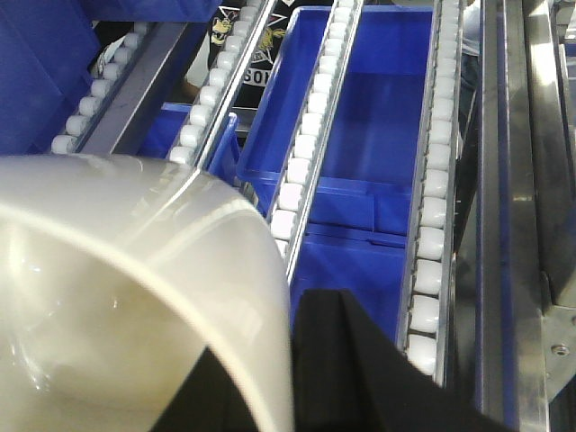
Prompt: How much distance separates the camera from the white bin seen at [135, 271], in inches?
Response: 2.8 inches

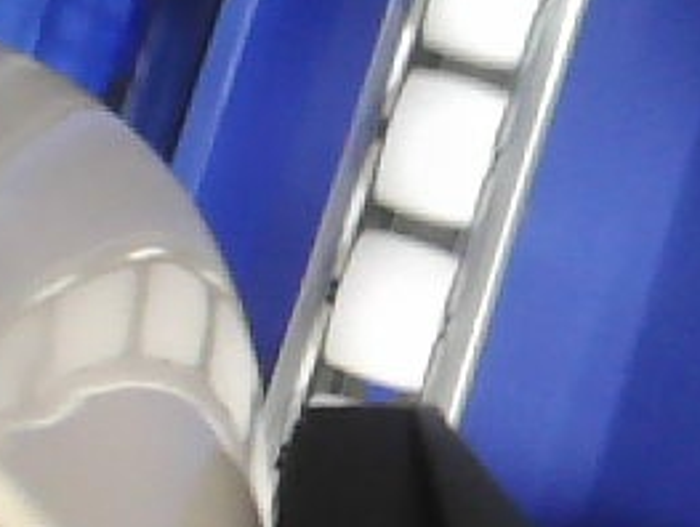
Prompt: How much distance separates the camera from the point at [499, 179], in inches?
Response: 11.1 inches

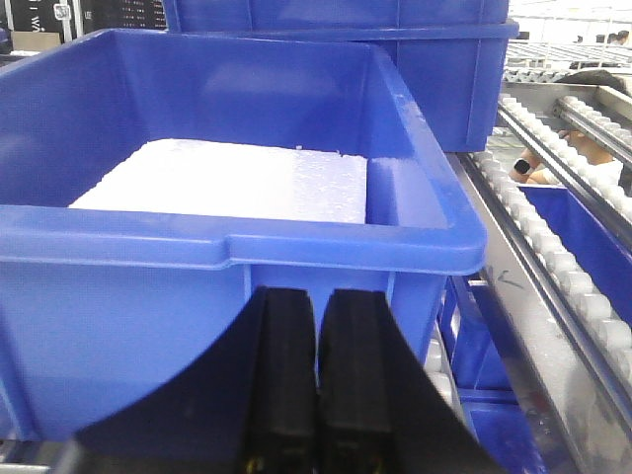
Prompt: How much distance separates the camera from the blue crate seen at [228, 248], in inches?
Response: 8.0 inches

